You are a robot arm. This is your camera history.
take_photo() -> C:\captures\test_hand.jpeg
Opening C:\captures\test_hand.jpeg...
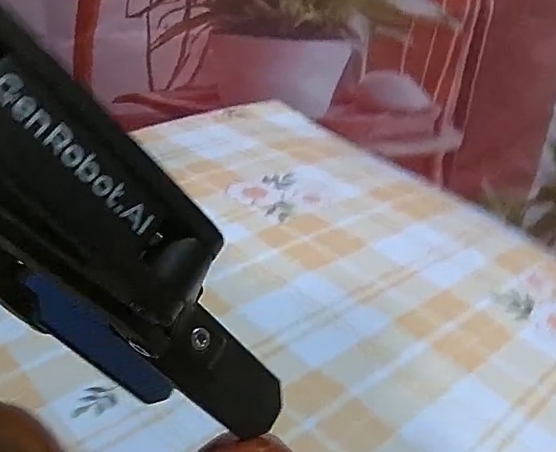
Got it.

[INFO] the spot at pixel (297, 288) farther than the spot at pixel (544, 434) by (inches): 3.1
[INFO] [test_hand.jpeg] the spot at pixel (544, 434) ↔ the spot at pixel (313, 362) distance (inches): 4.3
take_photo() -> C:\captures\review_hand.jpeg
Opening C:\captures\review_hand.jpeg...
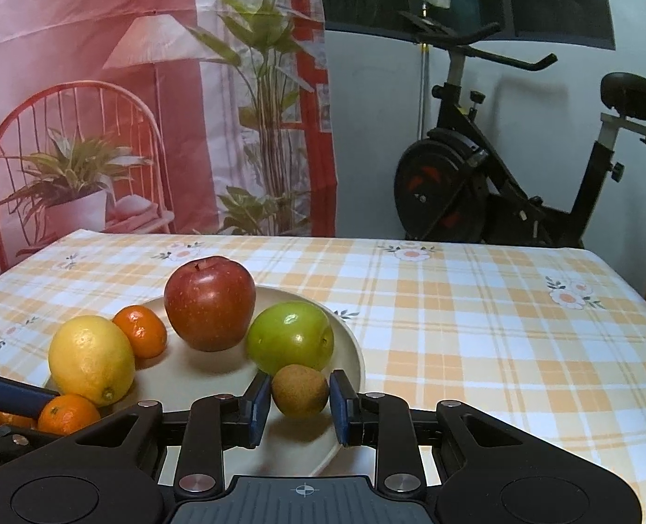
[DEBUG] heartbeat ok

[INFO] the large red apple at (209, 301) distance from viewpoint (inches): 7.5
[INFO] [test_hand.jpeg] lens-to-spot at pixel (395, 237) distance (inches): 14.8
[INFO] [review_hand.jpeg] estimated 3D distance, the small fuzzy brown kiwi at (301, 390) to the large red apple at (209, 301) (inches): 3.5
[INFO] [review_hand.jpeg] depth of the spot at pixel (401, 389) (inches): 7.4
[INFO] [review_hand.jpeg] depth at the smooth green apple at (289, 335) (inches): 6.9
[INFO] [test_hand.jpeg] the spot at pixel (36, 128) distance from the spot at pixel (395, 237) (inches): 12.2
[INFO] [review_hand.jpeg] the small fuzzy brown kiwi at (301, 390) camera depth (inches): 5.0
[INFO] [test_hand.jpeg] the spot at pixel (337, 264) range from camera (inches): 13.5
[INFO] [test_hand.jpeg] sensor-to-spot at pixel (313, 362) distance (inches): 10.6
